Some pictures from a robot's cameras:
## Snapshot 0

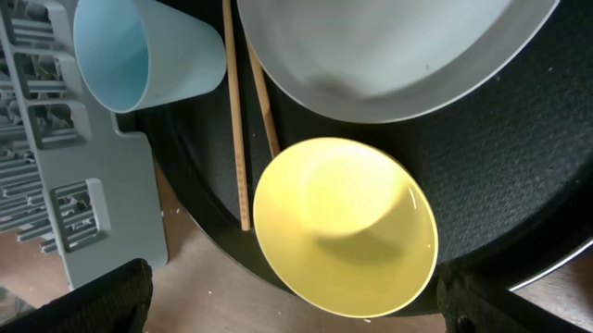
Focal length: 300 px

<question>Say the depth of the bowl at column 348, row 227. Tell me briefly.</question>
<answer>Roughly 23.0 cm from the viewpoint.</answer>
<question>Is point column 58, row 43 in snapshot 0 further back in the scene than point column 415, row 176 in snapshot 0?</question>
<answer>Yes.</answer>
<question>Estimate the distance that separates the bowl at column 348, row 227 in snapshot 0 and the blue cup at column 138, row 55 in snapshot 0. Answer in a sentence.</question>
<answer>I get 20.7 cm.</answer>
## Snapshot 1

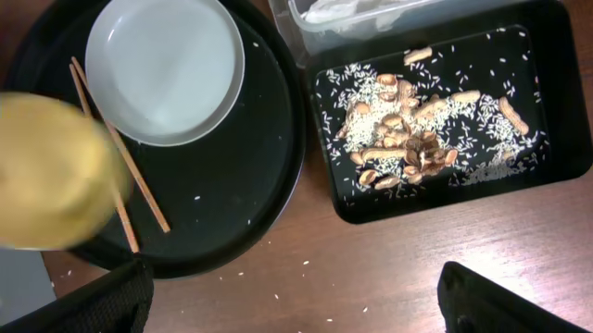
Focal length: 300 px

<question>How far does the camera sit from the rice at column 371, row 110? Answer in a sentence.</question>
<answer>I'd say 34.8 cm.</answer>
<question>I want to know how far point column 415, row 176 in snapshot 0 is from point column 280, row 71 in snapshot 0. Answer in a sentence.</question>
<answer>The distance is about 11.8 cm.</answer>
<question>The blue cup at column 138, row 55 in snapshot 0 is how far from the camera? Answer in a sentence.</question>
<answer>I'd say 22.7 cm.</answer>
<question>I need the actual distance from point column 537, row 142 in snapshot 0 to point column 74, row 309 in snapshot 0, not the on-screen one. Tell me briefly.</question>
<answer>21.3 cm</answer>
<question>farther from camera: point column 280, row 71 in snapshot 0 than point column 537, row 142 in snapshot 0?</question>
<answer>Yes.</answer>
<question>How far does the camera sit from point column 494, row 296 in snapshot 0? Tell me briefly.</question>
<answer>Roughly 7.0 cm from the viewpoint.</answer>
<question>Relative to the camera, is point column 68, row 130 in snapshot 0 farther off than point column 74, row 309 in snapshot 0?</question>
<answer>Yes.</answer>
